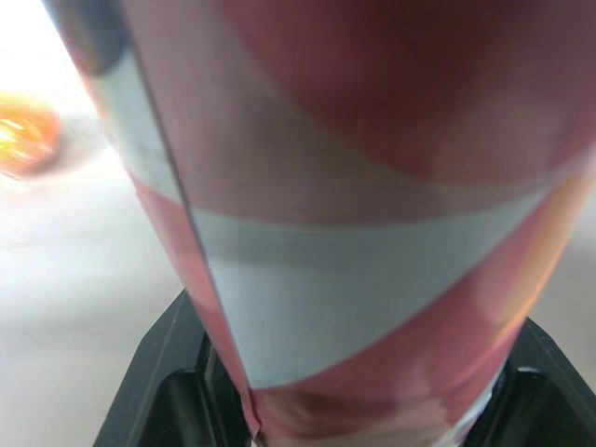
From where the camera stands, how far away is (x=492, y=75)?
1.63 inches

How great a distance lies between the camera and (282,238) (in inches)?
1.93

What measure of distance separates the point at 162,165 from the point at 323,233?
0.080 feet

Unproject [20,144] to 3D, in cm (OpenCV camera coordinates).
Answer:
(-18.4, -5.2, 23.7)

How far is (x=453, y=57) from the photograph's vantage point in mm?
40

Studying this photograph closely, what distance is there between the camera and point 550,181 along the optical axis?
6.6 cm

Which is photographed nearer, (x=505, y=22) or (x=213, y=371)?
(x=505, y=22)

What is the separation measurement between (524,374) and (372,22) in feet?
0.197

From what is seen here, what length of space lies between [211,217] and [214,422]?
37 millimetres

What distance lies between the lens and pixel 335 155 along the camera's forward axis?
44mm

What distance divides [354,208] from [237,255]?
0.018m

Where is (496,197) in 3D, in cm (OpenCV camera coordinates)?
(2.7, -0.4, 4.9)

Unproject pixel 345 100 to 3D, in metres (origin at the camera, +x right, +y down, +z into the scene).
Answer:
(0.005, -0.014, 0.041)

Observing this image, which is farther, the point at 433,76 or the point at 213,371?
the point at 213,371

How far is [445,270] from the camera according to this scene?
0.051 m

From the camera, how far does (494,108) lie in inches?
1.70

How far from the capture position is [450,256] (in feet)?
0.165

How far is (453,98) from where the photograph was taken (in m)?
0.042
